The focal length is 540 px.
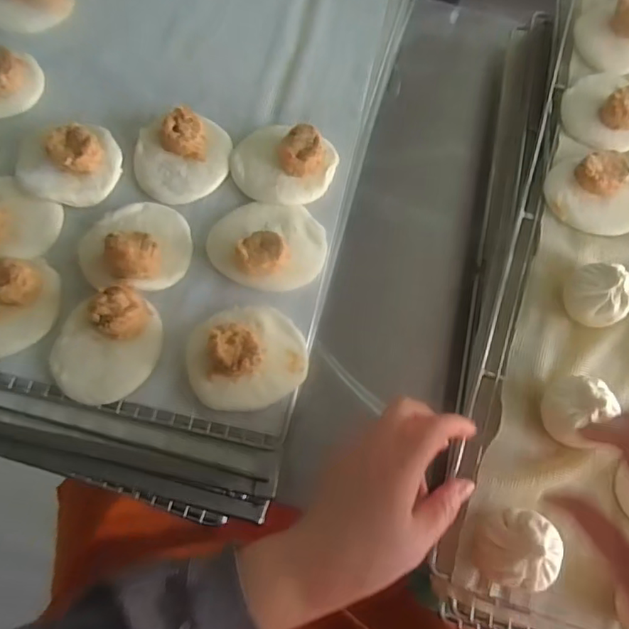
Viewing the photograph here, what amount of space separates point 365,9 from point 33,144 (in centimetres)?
33.9

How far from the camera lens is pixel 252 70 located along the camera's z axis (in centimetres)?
50.3

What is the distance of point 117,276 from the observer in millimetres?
422

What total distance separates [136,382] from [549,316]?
1.086ft

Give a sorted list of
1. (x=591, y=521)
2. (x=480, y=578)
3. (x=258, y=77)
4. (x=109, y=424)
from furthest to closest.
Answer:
(x=258, y=77) > (x=109, y=424) > (x=480, y=578) > (x=591, y=521)

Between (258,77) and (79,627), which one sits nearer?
(79,627)

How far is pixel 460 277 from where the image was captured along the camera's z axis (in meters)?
0.569

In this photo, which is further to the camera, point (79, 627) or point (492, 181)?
point (492, 181)

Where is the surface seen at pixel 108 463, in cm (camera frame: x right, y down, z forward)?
(-16.1, 11.6, 42.8)

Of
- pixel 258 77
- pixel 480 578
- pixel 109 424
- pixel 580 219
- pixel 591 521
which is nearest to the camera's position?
pixel 591 521

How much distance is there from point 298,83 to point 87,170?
0.205 metres

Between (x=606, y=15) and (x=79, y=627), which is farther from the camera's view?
(x=606, y=15)

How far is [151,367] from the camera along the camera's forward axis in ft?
1.370

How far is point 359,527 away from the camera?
325 mm

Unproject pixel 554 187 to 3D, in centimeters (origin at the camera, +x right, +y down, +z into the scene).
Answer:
(20.8, -11.1, 45.9)

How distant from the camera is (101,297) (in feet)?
1.312

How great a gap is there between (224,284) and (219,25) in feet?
0.876

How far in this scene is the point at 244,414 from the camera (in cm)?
40.8

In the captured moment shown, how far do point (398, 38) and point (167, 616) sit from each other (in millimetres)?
563

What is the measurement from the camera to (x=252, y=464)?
40.1 cm

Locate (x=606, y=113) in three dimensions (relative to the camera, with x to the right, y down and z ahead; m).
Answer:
(0.261, -0.180, 0.471)

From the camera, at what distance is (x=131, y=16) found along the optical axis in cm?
51.9

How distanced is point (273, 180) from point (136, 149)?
123 mm
